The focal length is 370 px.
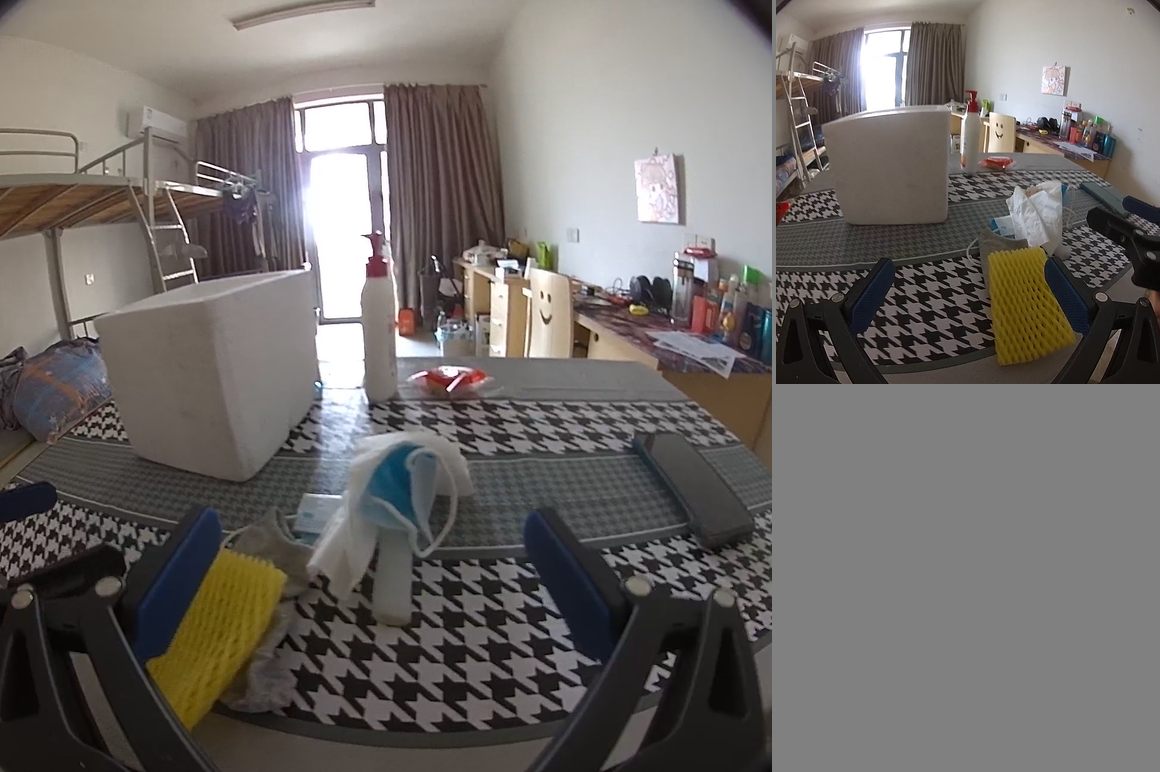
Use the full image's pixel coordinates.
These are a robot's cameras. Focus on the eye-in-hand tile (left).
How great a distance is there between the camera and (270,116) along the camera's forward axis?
308.1cm

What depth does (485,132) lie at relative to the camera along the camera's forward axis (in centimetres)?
313.0

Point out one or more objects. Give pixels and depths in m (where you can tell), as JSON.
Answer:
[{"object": "blue face mask", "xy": [401, 482], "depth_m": 0.191}, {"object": "foam net", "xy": [216, 622]}, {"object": "white bag", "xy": [347, 545], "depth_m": 0.178}, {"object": "dark flat case", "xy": [692, 486]}, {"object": "small pale bottle", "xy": [392, 588], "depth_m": 0.189}]

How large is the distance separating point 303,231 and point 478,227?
6.084 feet

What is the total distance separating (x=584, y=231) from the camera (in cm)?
184.1

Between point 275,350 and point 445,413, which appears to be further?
point 445,413

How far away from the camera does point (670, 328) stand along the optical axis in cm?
83.5

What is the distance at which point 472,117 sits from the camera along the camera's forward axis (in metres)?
3.07

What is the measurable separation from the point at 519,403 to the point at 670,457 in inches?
7.90

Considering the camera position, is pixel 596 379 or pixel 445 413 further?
pixel 596 379

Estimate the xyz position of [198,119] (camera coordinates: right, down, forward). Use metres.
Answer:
(-2.153, -3.210, 3.010)

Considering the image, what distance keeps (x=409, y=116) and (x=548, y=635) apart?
423.0cm

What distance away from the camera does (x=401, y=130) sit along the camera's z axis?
317.3 centimetres

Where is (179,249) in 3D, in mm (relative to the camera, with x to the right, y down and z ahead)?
(-1265, -863, 1878)

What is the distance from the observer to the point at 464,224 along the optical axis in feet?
11.63

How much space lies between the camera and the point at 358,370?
0.56m

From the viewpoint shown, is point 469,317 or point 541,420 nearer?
point 541,420

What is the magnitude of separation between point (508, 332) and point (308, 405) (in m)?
1.67
